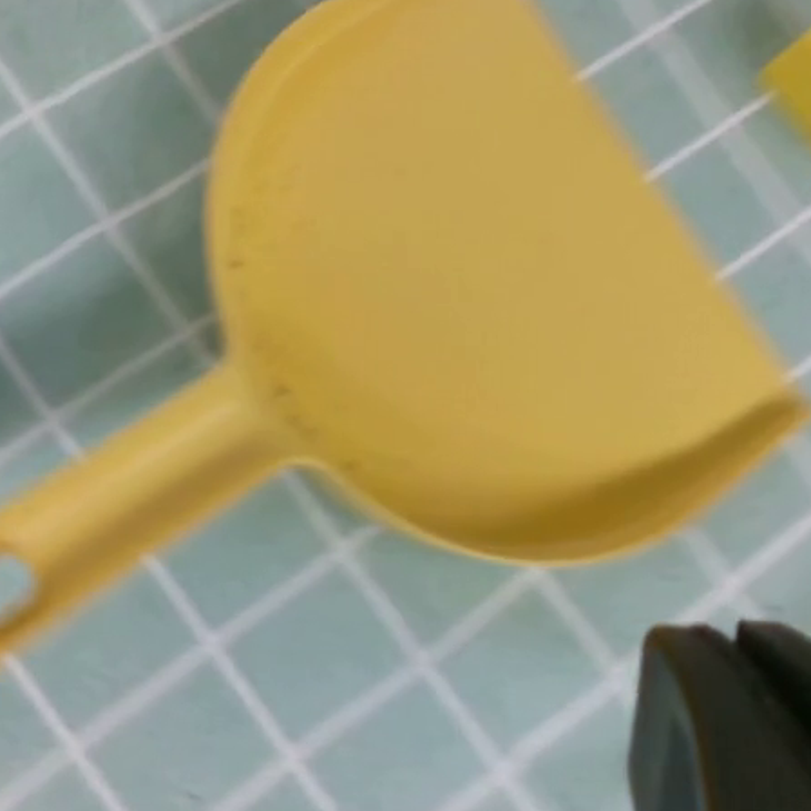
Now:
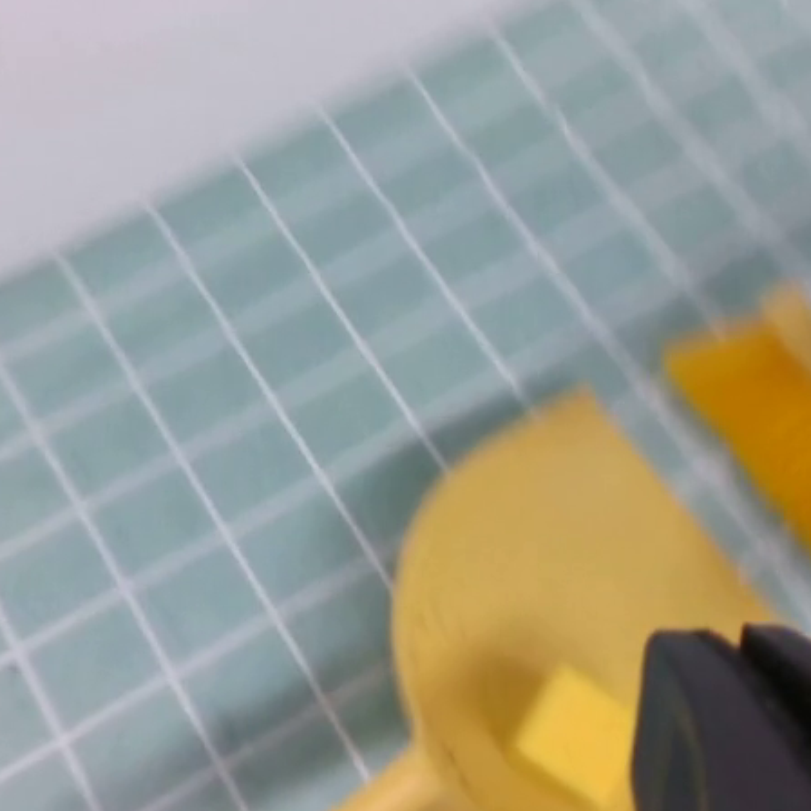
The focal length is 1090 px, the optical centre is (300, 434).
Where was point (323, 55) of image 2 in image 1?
out of view
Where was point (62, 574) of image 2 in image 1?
out of view
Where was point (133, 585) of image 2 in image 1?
[43, 106]
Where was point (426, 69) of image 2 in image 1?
out of view
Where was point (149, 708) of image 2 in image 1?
[90, 263]
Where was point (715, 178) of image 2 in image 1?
out of view
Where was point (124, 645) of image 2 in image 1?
[43, 185]
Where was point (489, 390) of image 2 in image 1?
out of view
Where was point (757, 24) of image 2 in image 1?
out of view
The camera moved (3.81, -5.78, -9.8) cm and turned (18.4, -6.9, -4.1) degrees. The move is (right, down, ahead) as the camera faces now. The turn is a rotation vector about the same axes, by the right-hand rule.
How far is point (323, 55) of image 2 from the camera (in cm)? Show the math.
Match in image 1: out of view, so can't triangulate
Depth ≈ 52.9 cm
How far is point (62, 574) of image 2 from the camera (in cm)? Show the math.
Match in image 1: out of view, so can't triangulate
Depth ≈ 48.0 cm
